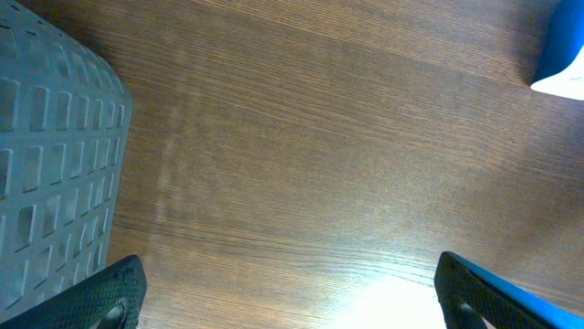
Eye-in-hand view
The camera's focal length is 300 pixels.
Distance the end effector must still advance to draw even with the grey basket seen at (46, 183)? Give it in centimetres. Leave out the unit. 9.9
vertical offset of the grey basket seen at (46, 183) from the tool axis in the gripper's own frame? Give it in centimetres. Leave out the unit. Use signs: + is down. 2.5
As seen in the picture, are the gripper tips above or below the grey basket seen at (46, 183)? below
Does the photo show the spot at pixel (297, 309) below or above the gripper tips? below
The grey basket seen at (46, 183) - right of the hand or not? no
